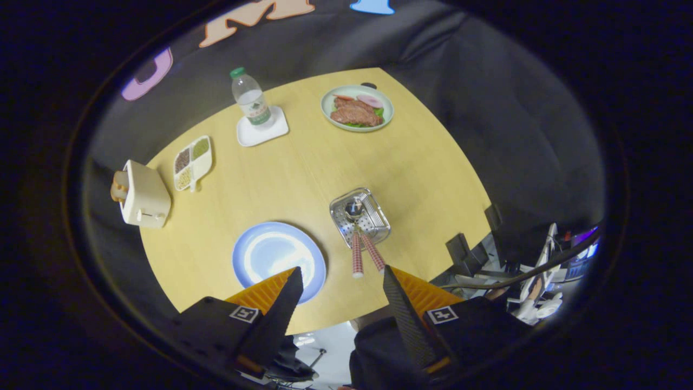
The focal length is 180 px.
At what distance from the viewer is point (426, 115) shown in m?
0.48

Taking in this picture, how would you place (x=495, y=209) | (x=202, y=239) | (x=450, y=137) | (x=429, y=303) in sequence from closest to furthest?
1. (x=429, y=303)
2. (x=202, y=239)
3. (x=495, y=209)
4. (x=450, y=137)

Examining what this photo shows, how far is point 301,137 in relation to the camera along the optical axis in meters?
0.41

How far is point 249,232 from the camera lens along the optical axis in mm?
324

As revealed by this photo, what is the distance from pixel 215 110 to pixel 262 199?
51.0cm

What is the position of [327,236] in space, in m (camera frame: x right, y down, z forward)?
(-0.048, 0.081, 0.360)

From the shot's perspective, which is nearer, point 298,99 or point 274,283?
point 274,283

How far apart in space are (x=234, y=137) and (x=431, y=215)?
0.57 m

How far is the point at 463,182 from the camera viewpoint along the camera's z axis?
1.397 ft

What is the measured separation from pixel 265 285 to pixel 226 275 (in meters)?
0.34

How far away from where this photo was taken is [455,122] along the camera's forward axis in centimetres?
49.5

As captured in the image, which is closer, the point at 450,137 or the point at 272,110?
the point at 272,110

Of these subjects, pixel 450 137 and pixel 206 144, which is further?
pixel 450 137

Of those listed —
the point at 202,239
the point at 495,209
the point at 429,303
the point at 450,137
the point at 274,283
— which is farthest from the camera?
the point at 450,137

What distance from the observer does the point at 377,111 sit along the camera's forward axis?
432 mm

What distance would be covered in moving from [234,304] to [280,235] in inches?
11.38

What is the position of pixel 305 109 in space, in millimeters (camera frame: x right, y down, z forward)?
(-128, -303, 432)

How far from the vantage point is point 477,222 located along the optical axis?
0.40 m

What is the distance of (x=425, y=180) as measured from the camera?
413 millimetres

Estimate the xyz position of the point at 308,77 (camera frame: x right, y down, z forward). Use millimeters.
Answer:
(-161, -545, 502)

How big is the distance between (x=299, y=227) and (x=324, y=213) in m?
0.06

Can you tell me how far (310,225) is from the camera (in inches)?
14.25

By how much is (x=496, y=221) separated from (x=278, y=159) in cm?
63.1
